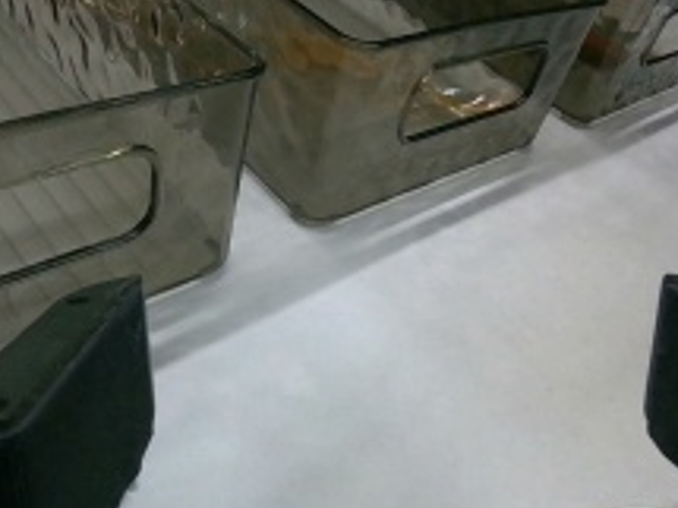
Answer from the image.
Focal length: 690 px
depth to point (370, 225) (cm): 27.0
point (461, 58) observed depth (cm): 24.6
point (657, 14) compared to point (146, 231), nearer: point (146, 231)
point (443, 260) z-depth (cm): 26.5
point (364, 228) observed depth (cm): 26.8
